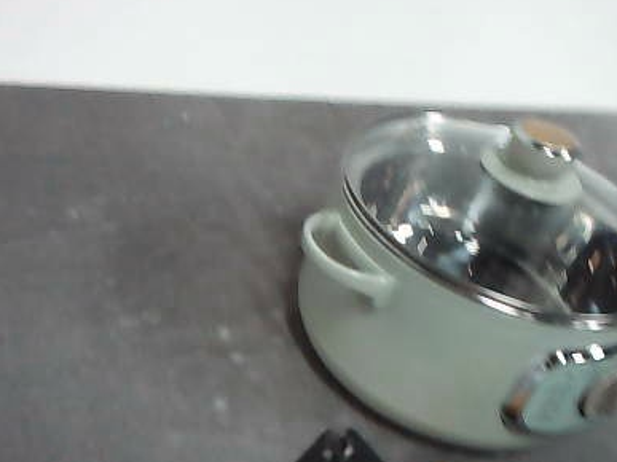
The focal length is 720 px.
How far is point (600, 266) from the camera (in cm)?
54.7
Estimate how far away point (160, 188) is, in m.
0.643
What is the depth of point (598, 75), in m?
1.083
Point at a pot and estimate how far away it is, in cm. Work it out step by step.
Location: (420, 319)
Endpoints: (414, 429), (550, 123)
Span in pixels = √((550 - 414)² + (429 - 123)²) = 335 px
Real span ≈ 21.5 cm
Distance from the camera = focal length × real span / span in pixels = 720 × 21.5 / 335 = 46.2 cm
